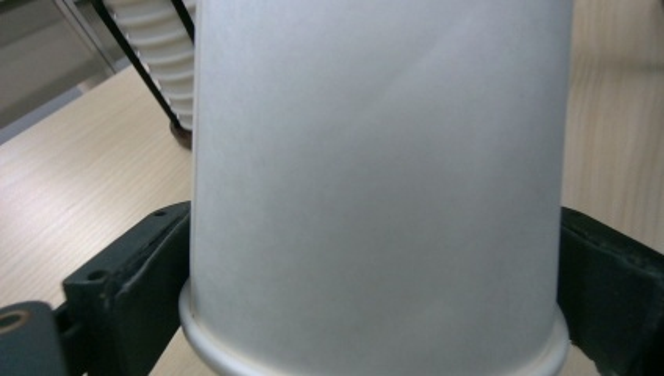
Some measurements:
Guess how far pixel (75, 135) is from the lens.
37 cm
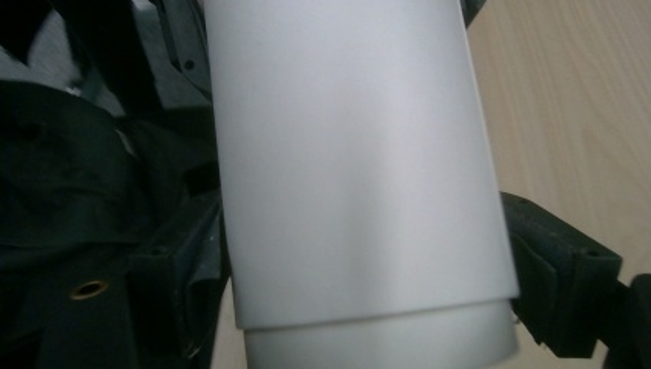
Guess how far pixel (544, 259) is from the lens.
7 cm
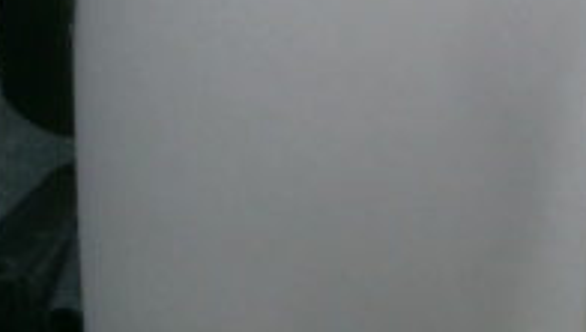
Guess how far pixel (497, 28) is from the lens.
5 cm
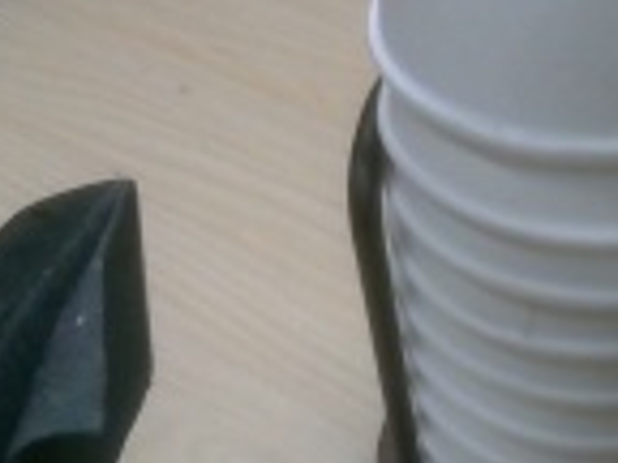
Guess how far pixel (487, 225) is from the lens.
16 cm
